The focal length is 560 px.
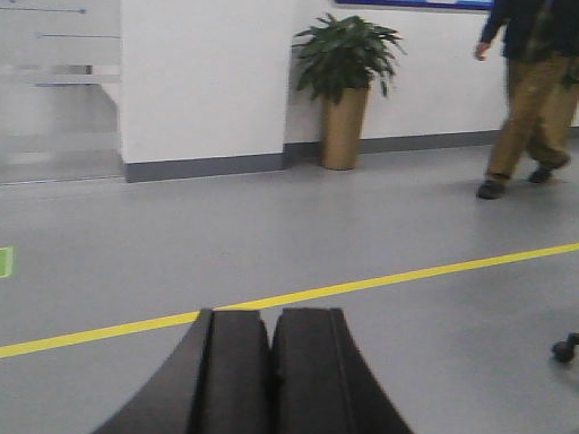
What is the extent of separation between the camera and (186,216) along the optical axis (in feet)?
8.633

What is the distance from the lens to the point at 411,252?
2333mm

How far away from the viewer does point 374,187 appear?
3037 millimetres

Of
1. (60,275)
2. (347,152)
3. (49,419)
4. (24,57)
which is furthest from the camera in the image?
(347,152)

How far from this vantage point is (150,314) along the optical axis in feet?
6.093

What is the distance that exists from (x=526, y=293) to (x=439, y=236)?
45.3 cm

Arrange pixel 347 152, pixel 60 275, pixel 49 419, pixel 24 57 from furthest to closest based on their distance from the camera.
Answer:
1. pixel 347 152
2. pixel 24 57
3. pixel 60 275
4. pixel 49 419

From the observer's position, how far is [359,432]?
0.085 m

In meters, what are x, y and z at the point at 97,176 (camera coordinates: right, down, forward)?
(-1.024, -0.214, 2.922)

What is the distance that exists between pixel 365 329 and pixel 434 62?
2404 millimetres

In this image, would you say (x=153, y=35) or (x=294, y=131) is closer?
(x=153, y=35)

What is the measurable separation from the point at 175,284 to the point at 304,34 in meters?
1.892

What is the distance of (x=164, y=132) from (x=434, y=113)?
1919mm

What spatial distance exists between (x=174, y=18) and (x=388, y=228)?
4.949ft

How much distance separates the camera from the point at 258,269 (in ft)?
7.000

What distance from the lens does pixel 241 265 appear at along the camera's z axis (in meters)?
2.154

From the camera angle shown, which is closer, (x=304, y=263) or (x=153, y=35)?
(x=304, y=263)

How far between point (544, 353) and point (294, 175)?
1775mm

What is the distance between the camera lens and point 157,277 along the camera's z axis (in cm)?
207.6

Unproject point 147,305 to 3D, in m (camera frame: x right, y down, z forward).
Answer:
(-0.481, 0.301, 1.885)

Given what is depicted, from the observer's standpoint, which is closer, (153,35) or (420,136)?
(153,35)

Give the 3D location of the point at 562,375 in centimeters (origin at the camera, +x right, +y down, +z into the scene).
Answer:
(79.3, 46.1, 169.9)

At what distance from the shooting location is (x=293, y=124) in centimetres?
340.5
